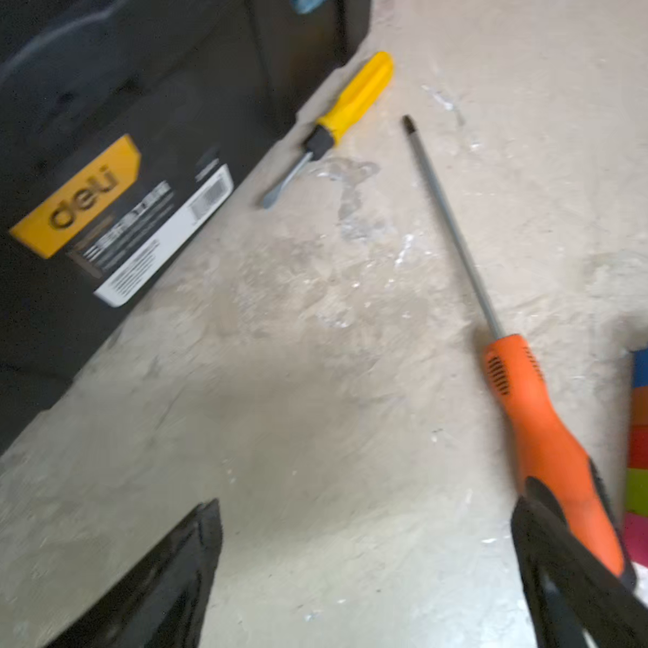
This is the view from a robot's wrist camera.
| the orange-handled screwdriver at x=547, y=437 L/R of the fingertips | Right. |
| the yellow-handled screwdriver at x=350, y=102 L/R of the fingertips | Left. |
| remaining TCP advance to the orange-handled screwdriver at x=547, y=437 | 5.9 centimetres. |
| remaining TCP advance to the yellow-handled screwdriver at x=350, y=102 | 19.2 centimetres. |
